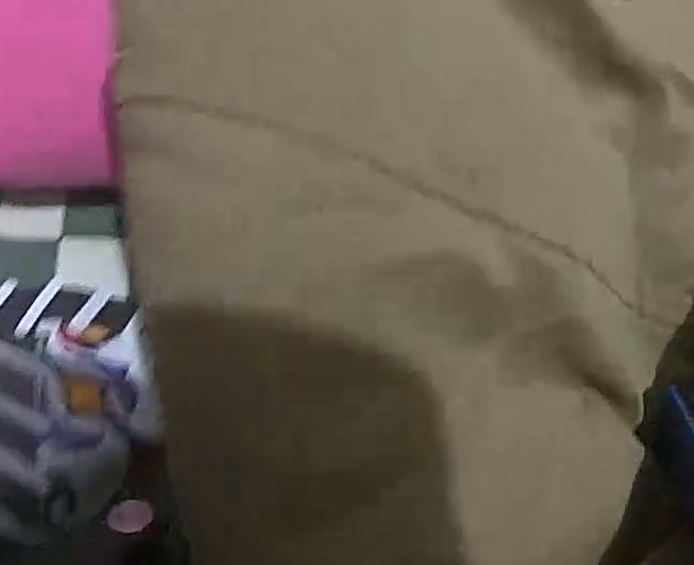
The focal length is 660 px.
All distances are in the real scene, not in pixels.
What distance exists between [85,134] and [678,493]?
12.2 cm

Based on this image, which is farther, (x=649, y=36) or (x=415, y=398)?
(x=649, y=36)

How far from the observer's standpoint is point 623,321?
9.8 cm

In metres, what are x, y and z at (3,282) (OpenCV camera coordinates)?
(-0.067, 0.001, 0.115)

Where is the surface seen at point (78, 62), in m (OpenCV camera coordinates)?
(-0.057, -0.043, 0.121)

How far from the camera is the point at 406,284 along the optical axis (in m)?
0.082

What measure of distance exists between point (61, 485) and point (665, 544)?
94mm

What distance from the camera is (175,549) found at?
80 mm

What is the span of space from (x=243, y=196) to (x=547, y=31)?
0.059 meters

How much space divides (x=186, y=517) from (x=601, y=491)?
2.31 inches

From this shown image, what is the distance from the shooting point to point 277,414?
0.255 ft

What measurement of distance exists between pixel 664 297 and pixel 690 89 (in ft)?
0.135

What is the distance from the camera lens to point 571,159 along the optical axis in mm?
97

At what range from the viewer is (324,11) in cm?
8.0

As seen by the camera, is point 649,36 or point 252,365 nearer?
point 252,365

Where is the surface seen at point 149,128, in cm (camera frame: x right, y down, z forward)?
(-2.3, -1.7, 7.1)

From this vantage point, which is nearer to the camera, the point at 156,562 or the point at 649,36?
the point at 156,562

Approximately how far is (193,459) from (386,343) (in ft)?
0.093

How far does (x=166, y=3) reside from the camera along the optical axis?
0.237ft

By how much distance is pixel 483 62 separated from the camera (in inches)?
3.59

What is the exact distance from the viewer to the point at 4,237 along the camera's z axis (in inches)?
4.70
